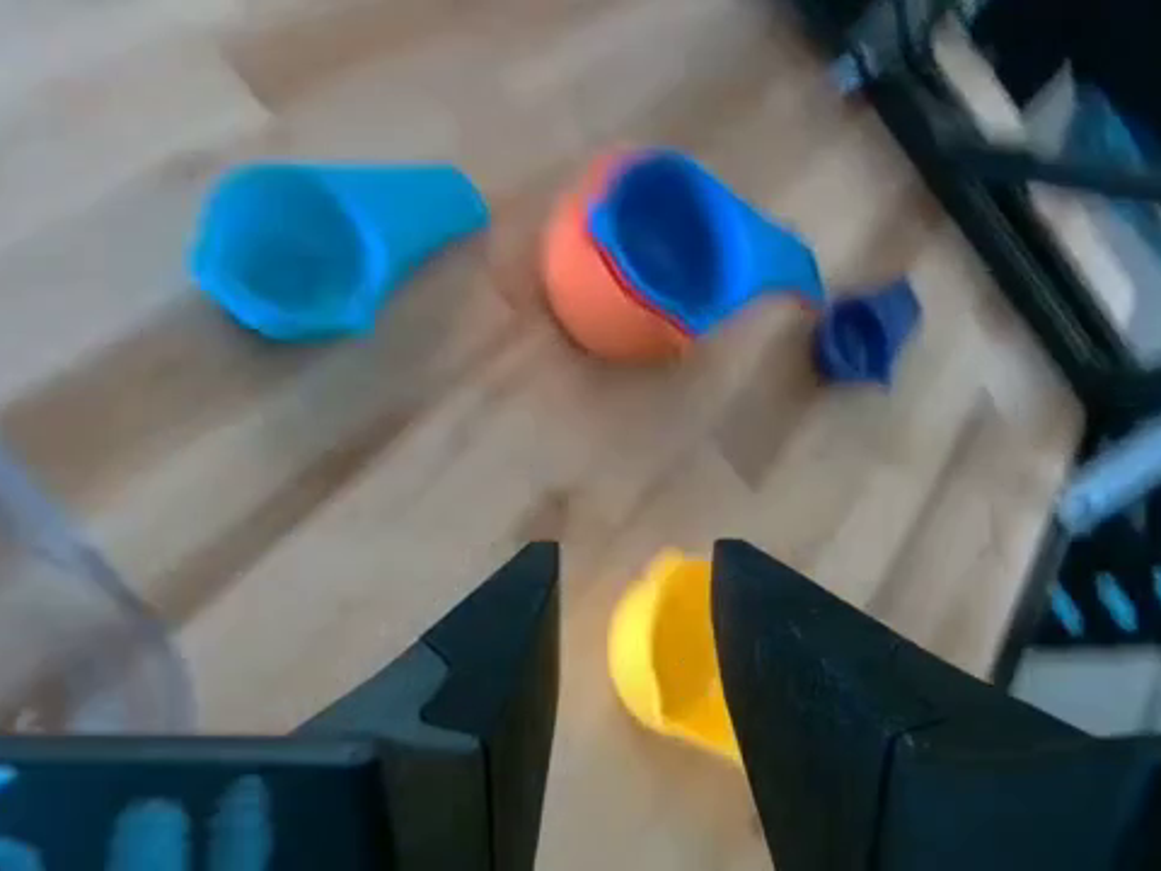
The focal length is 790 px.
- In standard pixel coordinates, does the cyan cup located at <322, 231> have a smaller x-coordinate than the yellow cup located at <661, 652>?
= yes
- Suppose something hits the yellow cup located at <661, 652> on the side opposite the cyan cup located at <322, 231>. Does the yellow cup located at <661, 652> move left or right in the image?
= left
